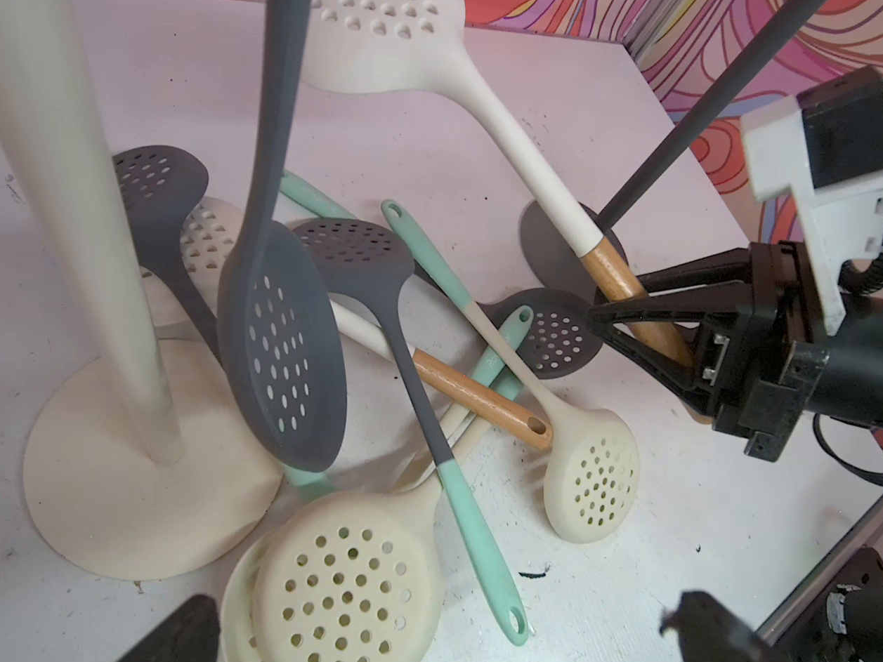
(1) What distance is the wooden handle @ x=501, y=411 from the robot's fingertips in millimeters? Number only.
Solution: 255
